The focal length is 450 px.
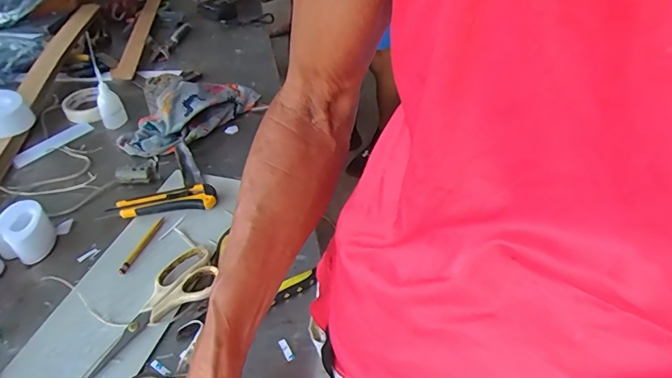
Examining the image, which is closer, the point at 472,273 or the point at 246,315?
the point at 472,273

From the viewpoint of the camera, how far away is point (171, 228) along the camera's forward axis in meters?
0.602

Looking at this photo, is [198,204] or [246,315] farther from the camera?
[198,204]

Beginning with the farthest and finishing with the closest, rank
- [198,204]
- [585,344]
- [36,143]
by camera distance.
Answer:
1. [36,143]
2. [198,204]
3. [585,344]

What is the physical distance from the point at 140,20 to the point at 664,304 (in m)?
1.273

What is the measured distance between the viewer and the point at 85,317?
0.493 m

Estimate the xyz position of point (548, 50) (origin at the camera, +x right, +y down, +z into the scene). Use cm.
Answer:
(7.8, -5.1, 17.3)

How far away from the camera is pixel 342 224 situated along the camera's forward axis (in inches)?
13.07

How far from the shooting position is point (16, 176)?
2.289 ft

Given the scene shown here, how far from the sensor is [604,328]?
0.213 metres

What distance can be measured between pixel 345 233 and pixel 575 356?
0.501 ft

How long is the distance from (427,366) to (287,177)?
0.609 feet

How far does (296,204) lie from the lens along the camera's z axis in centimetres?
37.9

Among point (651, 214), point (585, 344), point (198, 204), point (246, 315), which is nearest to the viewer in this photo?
point (651, 214)

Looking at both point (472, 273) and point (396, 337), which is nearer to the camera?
point (472, 273)

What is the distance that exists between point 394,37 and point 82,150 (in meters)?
0.656

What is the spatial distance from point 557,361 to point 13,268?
0.620 m

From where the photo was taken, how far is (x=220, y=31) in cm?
115.2

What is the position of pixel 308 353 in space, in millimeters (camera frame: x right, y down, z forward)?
(-29, 172, 471)

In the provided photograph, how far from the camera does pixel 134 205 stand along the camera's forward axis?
24.19 inches

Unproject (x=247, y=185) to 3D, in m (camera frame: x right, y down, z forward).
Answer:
(-0.075, -0.003, 0.378)

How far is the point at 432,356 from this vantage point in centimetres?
25.1

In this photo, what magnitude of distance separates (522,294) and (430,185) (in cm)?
7.0
